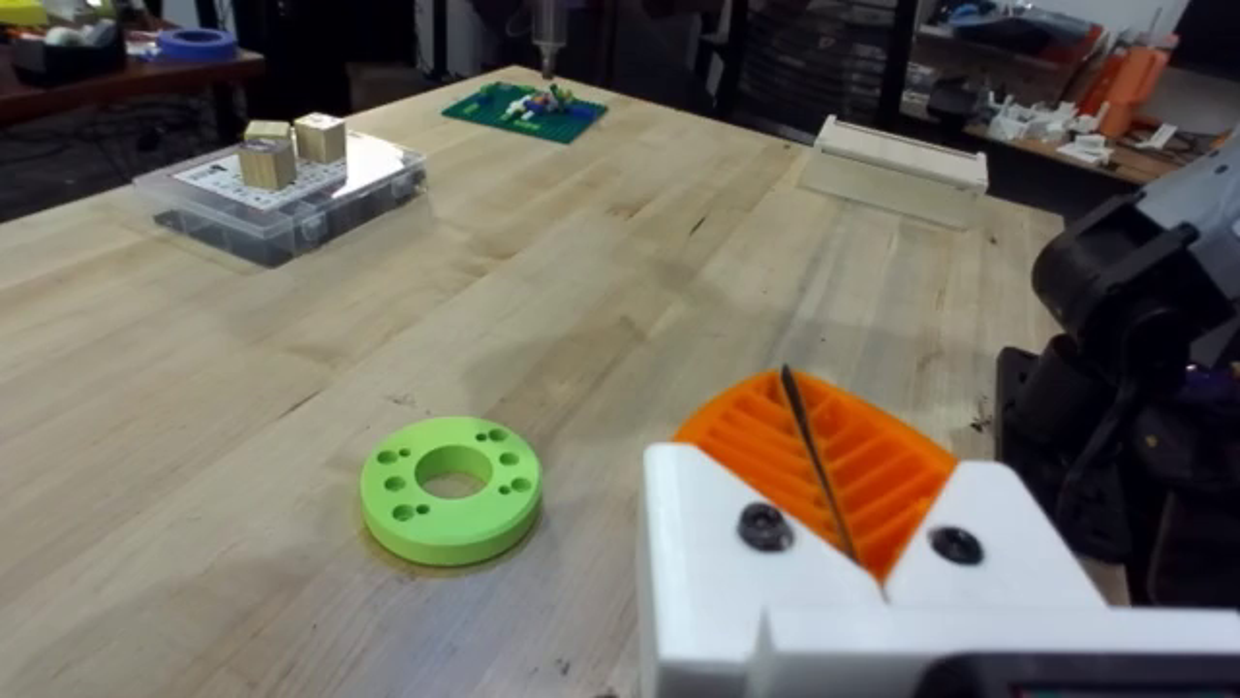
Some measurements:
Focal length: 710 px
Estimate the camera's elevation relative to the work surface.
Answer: 27.4 centimetres
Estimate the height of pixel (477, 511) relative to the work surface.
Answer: 2.0 centimetres
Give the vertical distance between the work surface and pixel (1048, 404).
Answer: 4.8 centimetres
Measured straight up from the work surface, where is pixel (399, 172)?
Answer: 3.0 centimetres
